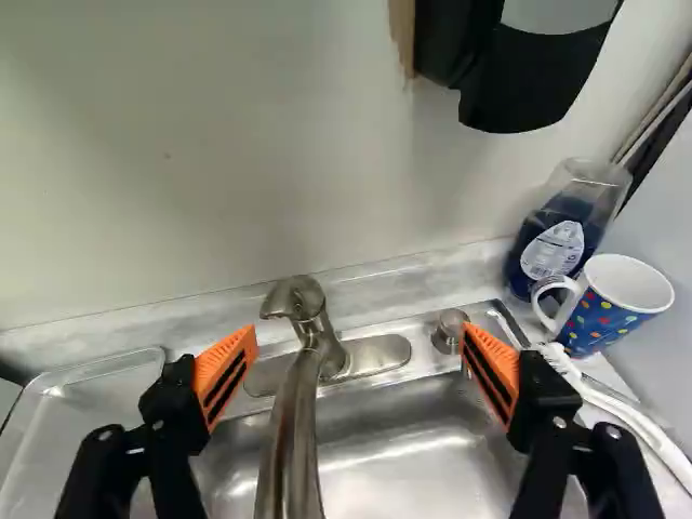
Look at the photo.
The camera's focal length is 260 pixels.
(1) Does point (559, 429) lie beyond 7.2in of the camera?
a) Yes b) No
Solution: b)
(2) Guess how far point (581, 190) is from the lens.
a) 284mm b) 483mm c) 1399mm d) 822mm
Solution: a)
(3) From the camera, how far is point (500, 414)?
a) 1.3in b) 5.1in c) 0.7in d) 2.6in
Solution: b)
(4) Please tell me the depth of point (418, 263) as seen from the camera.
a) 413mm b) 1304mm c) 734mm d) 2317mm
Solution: a)
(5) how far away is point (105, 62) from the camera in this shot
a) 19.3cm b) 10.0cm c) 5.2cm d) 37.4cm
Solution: a)
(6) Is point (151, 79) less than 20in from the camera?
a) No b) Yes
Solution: b)
